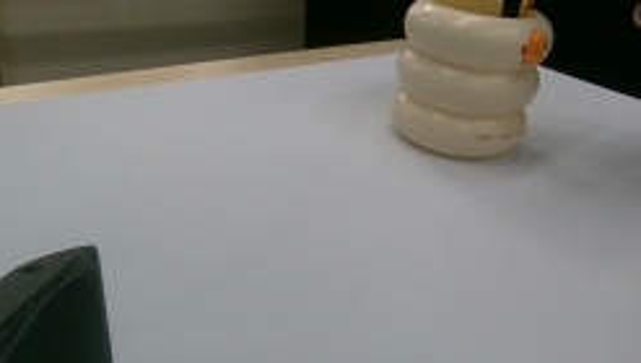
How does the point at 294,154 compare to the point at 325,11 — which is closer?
the point at 294,154

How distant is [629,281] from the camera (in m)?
0.29

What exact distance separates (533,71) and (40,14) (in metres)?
1.37

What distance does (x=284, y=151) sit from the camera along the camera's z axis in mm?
392

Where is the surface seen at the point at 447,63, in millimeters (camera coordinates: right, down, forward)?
(86, -79, 386)

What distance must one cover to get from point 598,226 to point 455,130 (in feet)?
0.37

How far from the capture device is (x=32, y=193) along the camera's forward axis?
1.020 feet

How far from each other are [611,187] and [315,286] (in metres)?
0.25

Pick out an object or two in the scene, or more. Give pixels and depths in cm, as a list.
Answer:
- white table [263,239]: 29.3 cm

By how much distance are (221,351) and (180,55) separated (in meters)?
1.58

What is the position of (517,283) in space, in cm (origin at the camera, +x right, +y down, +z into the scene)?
(10.0, 5.2, 28.1)

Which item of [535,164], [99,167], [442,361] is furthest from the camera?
[535,164]

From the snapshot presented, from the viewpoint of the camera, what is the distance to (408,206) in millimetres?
341

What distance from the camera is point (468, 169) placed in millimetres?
394

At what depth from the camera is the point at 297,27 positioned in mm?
1946

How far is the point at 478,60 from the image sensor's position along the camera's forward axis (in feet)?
1.23

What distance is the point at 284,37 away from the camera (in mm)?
1929

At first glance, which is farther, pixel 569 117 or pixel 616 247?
pixel 569 117
